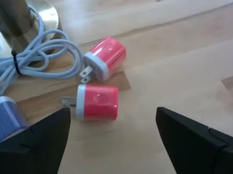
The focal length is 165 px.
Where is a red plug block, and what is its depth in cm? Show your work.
Location: (98, 100)
Opposite edges: (89, 85), (89, 120)
Span in the image = 120 - 85 = 35 px
Actual span ≈ 3.0 cm
Distance = focal length * actual span / span in the image = 165 * 3.0 / 35 = 14.1 cm
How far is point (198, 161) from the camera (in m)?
0.068
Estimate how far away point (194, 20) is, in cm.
21.3
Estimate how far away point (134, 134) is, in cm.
15.4
